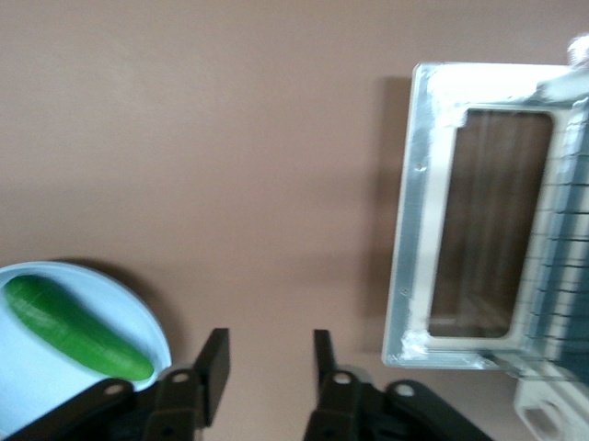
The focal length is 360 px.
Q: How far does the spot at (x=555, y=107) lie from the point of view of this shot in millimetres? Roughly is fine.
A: 337mm.
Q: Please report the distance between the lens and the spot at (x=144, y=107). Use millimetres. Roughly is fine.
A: 324mm.
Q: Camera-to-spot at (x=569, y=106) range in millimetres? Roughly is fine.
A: 334mm.
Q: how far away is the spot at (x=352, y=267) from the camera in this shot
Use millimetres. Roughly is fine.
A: 376mm.
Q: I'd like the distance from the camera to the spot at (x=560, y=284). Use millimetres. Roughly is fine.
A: 354mm.
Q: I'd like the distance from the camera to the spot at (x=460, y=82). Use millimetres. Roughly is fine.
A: 307mm.
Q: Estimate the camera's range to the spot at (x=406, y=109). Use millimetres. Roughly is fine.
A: 336mm.
